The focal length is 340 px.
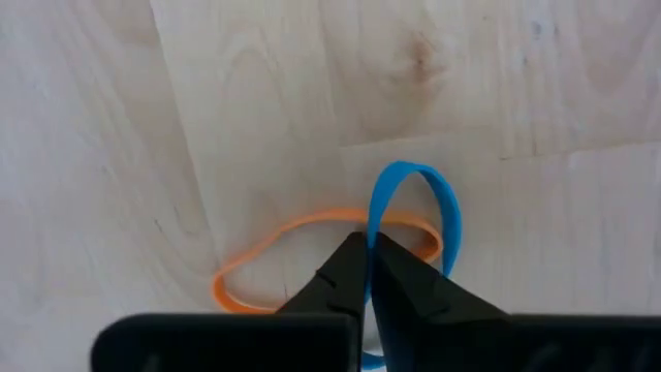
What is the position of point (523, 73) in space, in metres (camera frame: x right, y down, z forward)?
(0.053, -0.032, 0.092)

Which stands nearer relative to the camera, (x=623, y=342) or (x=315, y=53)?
(x=623, y=342)

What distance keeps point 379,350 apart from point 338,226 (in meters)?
0.05

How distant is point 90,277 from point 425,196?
0.411ft

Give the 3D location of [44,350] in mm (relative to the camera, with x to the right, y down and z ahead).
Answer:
(-118, 67, 137)

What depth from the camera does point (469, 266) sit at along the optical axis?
4.31 inches

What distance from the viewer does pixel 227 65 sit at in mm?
99

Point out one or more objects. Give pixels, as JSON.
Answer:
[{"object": "orange band", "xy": [331, 215]}, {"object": "blue band", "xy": [419, 181]}]

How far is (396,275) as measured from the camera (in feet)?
0.24

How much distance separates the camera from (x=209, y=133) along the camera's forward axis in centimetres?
10.5

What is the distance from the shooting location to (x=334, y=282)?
0.230 ft

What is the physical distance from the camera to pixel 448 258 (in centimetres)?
10.9

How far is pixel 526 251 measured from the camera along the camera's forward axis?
0.349 feet

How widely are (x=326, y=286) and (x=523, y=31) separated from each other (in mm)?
84

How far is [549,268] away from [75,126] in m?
0.16

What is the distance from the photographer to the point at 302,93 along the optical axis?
99 mm

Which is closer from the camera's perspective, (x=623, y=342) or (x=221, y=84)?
(x=623, y=342)

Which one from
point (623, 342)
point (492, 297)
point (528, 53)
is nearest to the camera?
point (623, 342)
